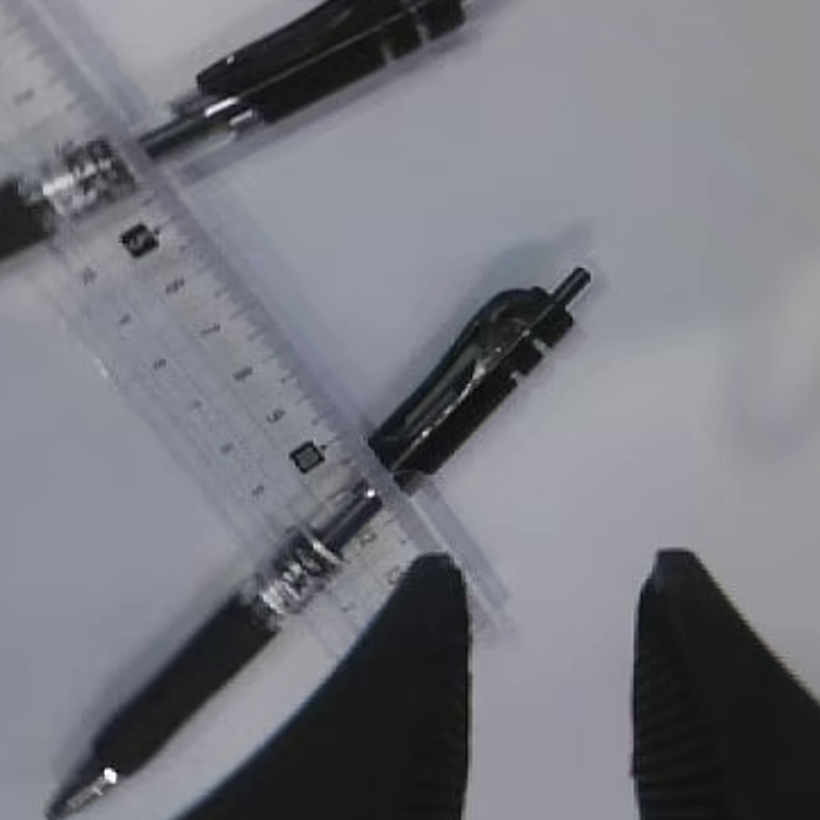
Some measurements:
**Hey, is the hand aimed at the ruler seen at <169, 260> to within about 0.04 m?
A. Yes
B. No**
B

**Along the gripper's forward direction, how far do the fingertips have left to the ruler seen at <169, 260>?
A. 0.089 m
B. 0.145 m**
A

